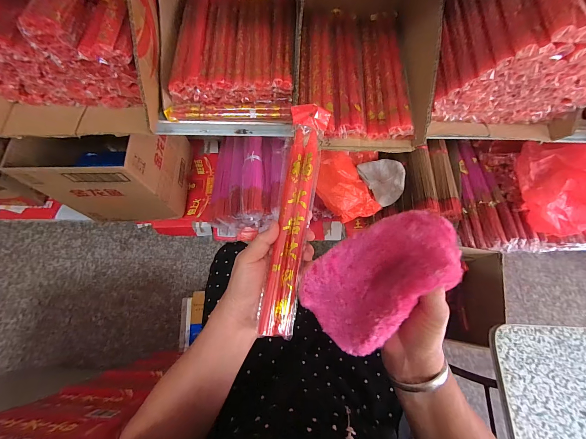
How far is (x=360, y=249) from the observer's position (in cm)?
23.1

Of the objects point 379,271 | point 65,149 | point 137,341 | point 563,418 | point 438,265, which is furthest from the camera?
point 137,341

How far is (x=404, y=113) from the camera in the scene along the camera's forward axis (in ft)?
1.733

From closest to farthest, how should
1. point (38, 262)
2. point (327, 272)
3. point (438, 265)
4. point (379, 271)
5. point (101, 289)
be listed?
1. point (438, 265)
2. point (379, 271)
3. point (327, 272)
4. point (101, 289)
5. point (38, 262)

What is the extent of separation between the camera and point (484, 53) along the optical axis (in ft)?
1.509

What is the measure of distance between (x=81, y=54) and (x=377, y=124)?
0.554m

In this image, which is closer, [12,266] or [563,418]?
[563,418]

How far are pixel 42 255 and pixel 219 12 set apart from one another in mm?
1593

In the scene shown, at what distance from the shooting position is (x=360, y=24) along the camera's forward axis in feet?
2.060

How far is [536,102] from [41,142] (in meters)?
1.364

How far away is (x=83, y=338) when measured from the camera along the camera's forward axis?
3.780 ft

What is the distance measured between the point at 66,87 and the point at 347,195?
0.740 m

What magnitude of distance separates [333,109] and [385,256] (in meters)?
0.396

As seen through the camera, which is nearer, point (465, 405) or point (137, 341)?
point (465, 405)

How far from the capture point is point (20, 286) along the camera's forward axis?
1.403 m

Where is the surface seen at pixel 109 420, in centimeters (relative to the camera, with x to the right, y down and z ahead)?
(-29.6, 32.4, 42.6)

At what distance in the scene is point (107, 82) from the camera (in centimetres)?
52.3

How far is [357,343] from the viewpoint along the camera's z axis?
9.63 inches

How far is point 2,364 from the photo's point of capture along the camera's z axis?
50.16 inches

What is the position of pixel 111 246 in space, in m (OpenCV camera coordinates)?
(-0.909, 0.133, 1.322)

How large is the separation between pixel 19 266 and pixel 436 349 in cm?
201.4

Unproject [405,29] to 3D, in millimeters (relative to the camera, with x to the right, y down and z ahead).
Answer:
(248, -421, 585)

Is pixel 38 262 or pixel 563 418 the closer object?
pixel 563 418
